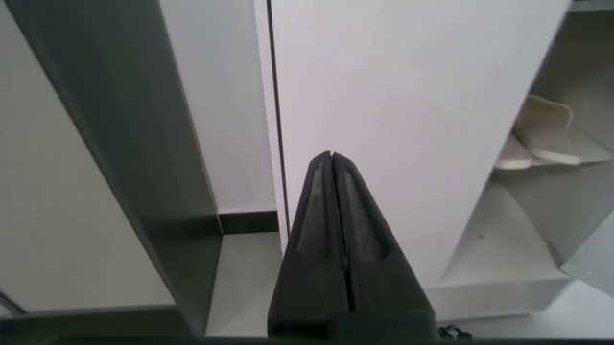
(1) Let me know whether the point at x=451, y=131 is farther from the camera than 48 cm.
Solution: no
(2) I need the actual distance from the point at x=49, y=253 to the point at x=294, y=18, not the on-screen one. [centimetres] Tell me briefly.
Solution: roughly 40.8 cm
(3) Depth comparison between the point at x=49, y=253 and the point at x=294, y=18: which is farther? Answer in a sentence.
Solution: The farther one is the point at x=49, y=253.
